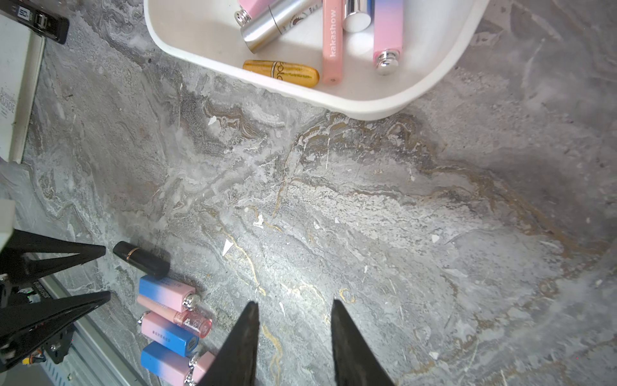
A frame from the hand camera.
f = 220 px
[INFO] the white storage box near 366,110 ahead of fingertips along the gripper's pointing direction: 6.6cm
[INFO] TCP correction for the white storage box near 366,110: right: 3.9cm and up: 7.1cm
